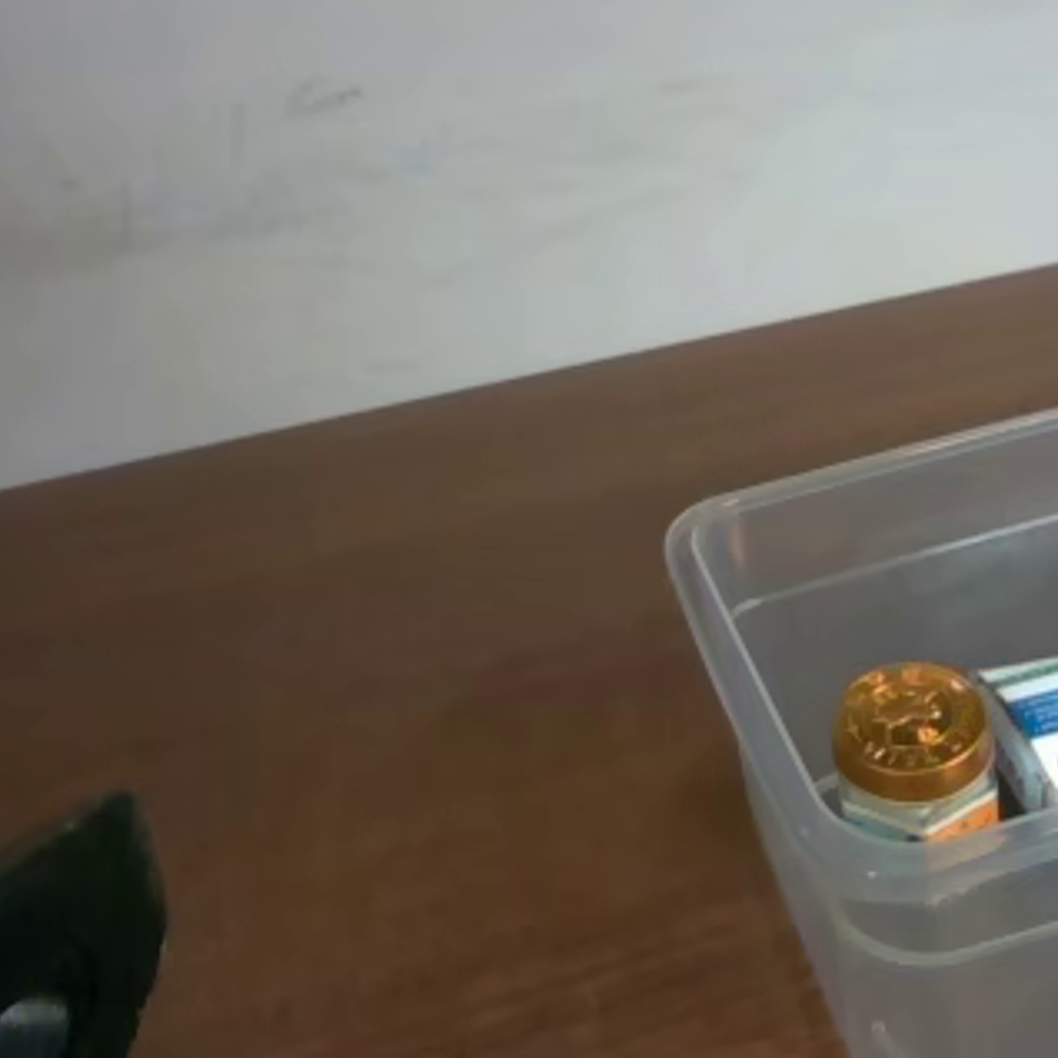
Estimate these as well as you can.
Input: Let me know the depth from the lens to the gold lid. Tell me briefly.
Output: About 27.4 cm.
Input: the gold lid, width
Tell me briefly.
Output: Around 3.8 cm across.
